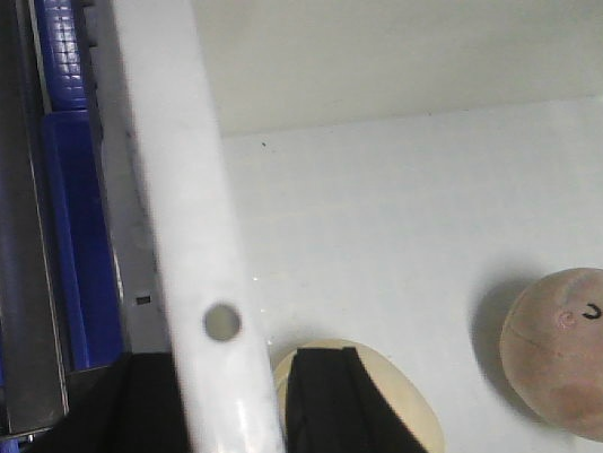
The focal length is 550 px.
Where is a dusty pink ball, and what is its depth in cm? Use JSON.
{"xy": [557, 339], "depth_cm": 27.7}
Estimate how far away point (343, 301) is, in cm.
32.9
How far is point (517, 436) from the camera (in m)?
0.331
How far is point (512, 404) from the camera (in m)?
0.336
